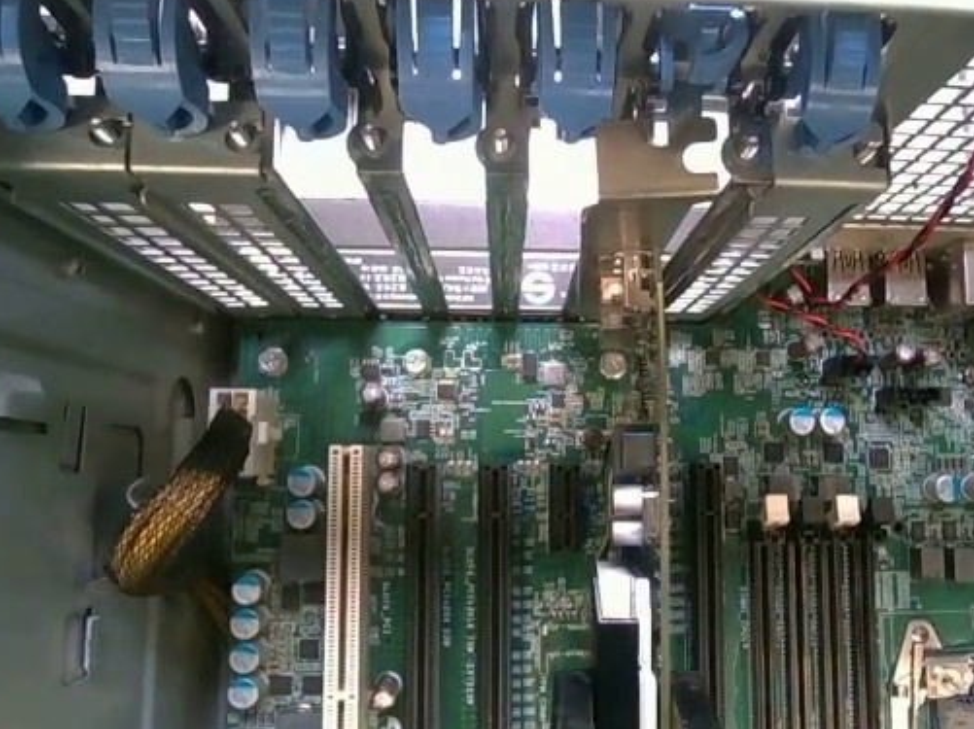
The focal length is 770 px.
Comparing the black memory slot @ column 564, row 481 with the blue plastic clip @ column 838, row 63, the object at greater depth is the black memory slot.
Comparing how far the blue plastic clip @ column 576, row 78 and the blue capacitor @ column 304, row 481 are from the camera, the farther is the blue capacitor.
